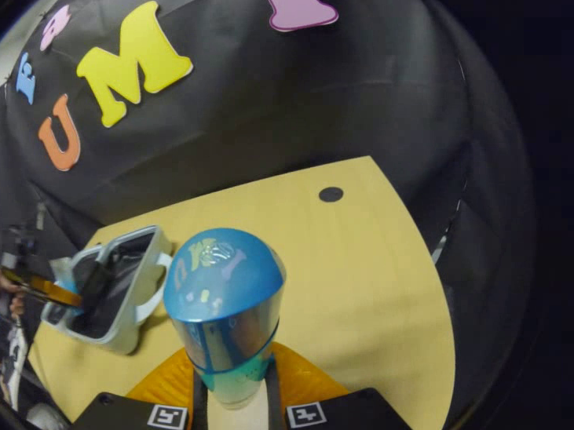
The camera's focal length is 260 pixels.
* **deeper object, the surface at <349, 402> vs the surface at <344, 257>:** surface at <344, 257>
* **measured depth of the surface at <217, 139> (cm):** 69.7
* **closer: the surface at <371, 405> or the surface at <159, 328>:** surface at <371, 405>
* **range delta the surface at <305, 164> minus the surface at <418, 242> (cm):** 32.8
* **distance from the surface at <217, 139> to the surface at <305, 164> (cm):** 26.8
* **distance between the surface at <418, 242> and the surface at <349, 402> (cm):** 42.0
